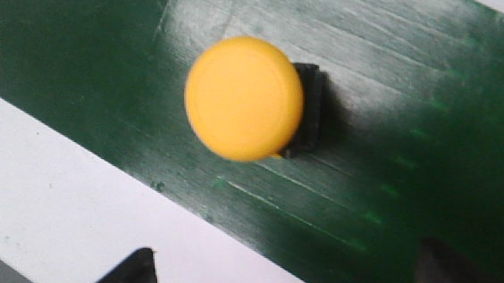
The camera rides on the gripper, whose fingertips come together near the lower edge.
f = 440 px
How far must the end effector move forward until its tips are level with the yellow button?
1.4 inches
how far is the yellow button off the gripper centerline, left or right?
0.6 inches left
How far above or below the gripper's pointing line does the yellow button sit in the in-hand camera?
1.7 inches up
